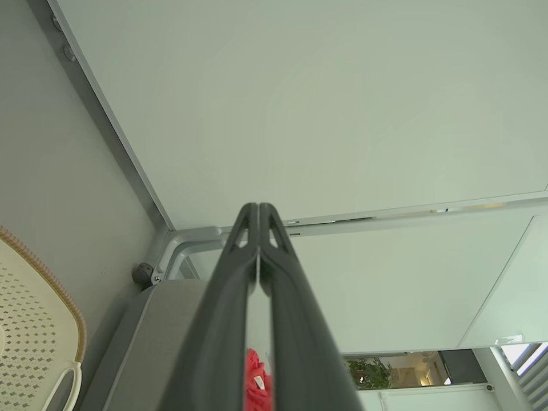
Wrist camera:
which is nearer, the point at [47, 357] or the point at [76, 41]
The point at [47, 357].
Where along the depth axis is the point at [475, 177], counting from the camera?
~0.793 metres.
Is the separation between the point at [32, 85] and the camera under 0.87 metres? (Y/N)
Y.
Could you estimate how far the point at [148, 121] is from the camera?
~0.675 metres.
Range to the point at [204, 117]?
~0.673 metres.
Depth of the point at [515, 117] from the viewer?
~0.677 metres.
